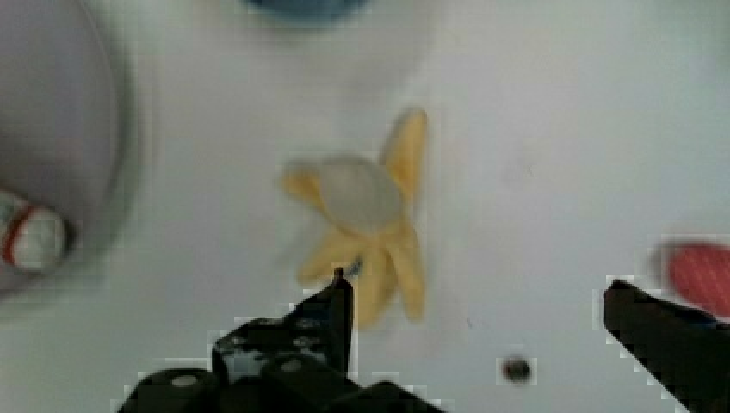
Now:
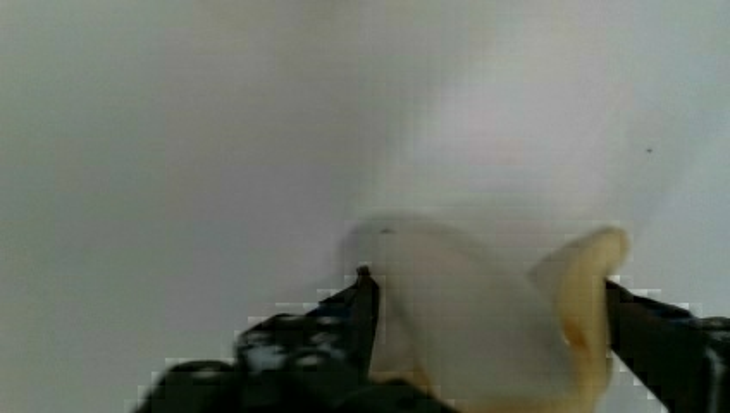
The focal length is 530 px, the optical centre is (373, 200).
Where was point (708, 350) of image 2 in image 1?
on the gripper
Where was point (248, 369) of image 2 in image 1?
on the gripper
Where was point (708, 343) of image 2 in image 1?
on the gripper
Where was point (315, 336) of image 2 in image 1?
on the gripper
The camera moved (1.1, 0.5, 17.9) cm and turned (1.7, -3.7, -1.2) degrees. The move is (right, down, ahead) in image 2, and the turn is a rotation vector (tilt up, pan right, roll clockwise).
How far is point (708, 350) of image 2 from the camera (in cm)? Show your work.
Match in image 1: it moves with the camera, so can't triangulate
Estimated depth ≈ 11.4 cm
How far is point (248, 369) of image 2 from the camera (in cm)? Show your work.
Match in image 1: it moves with the camera, so can't triangulate
Estimated depth ≈ 10.2 cm
